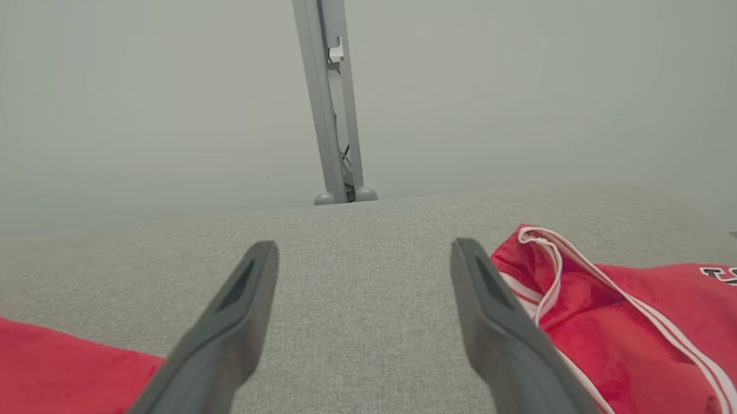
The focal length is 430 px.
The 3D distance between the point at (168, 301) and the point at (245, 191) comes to 45.3 centimetres.
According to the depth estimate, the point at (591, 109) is 72.0 centimetres from the camera.
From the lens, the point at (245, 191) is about 78.1 centimetres away.
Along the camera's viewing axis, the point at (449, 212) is 44.3 centimetres out.
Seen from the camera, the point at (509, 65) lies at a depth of 68.7 centimetres.
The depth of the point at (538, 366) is 7.2 centimetres.
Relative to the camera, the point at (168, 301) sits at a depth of 34.5 centimetres.
